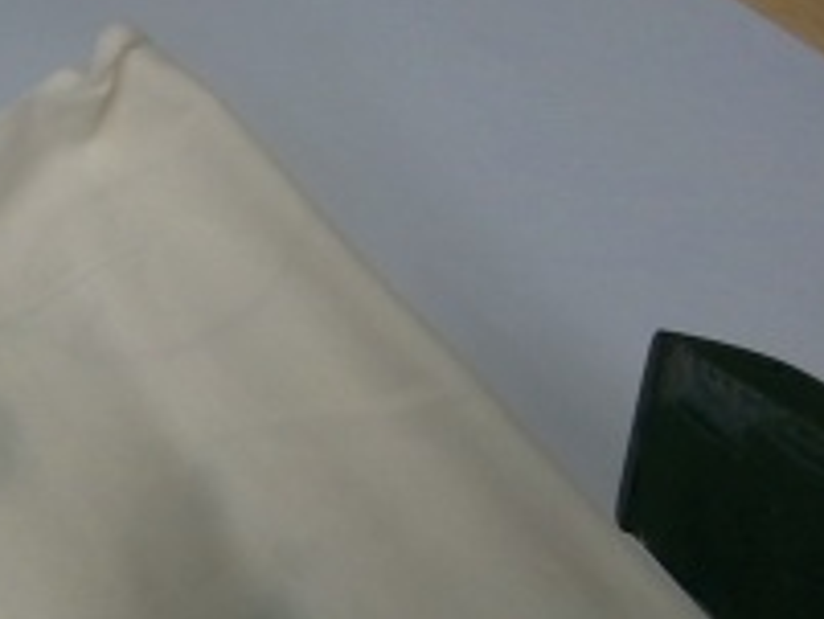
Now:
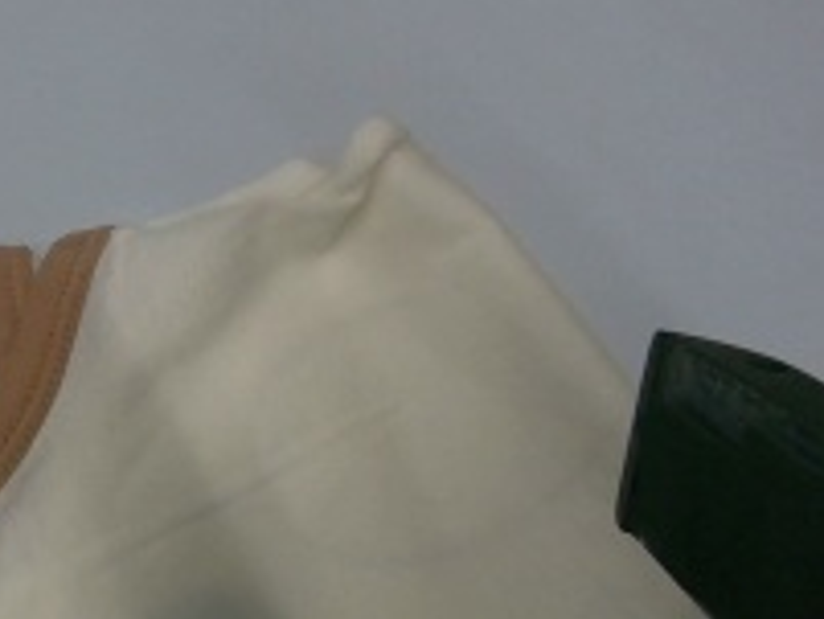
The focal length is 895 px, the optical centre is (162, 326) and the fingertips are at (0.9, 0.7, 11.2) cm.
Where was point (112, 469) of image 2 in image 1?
out of view
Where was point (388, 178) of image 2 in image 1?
[130, 71]
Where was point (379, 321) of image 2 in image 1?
[126, 181]
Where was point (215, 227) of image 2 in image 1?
out of view
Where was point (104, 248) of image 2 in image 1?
out of view
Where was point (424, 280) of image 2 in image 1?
[162, 147]
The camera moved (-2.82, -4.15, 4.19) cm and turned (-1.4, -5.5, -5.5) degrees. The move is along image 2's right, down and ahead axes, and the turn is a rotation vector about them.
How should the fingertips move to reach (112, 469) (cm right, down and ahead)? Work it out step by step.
Same point in image 1: out of view, so can't triangulate
Depth by eye: about 17.4 cm
Right of the camera = (x - centre x) * depth / focal length = (112 - 162) * 17.4 / 895 = -1.0 cm
Down from the camera = (y - centre y) * depth / focal length = (469 - 326) * 17.4 / 895 = 2.8 cm
From the fingertips = (right, down, depth) - fingertips = (-1.0, 2.8, 17.4) - (0.9, 0.7, 11.2) = (-1.9, 2.1, 6.2) cm
Between the fingers? no
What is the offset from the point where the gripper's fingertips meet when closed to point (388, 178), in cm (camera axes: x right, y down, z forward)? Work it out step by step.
Same point in image 1: (130, 71)
Lens distortion: small
With the camera's turn undone = (130, 71) rotated by (1.4, 5.5, 5.5) degrees = (242, 49)
Parallax in x = 242 - 388 = -146 px
Pixels from centre = 242 - 162 = 80 px
Depth = (focal length * move right - pixels from centre * move ahead) / parallax = (895 * (-2.82) - 80 * 4.19) / (-146) = (-2523.9 - 335.2) / (-146) = -2859.1 / (-146) = 19.6 cm
Right of the camera = (x - centre x) * depth / focal length = (388 - 162) * 19.6 / 895 = 4.9 cm
Down from the camera = (y - centre y) * depth / focal length = (178 - 326) * 19.6 / 895 = -3.2 cm
From the fingertips = (right, down, depth) - fingertips = (4.9, -3.2, 19.6) - (0.9, 0.7, 11.2) = (4.0, -3.9, 8.4) cm
Between the fingers? no
